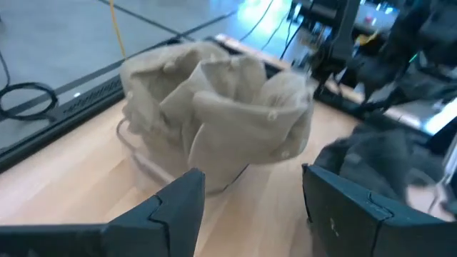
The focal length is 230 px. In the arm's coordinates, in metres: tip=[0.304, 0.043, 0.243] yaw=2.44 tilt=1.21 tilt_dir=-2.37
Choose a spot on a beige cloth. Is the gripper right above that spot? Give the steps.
Beige cloth: pixel (219, 120)
Spot straight below the gripper: below the picture
Gap right in the picture ≈ -0.007 m
Gap up in the picture ≈ 0.106 m
Picture right, in the arm's axes = (cos(yaw), sin(yaw)) = (cos(2.44), sin(2.44)) = (-0.764, 0.645)
Picture up, in the arm's axes = (-sin(yaw), cos(yaw)) = (-0.645, -0.764)
Move = gap right × picture right + gap up × picture up = -0.007 × (-0.764, 0.645) + 0.106 × (-0.645, -0.764) = (-0.063, -0.085) m
Goal = tip + move = (0.304, 0.043) + (-0.063, -0.085) = (0.241, -0.042) m
Distance to move = √((-0.063)² + (-0.085)²) = 0.106 m
Lined up (within 0.02 m)? 0.106 ≥ 0.02, so no
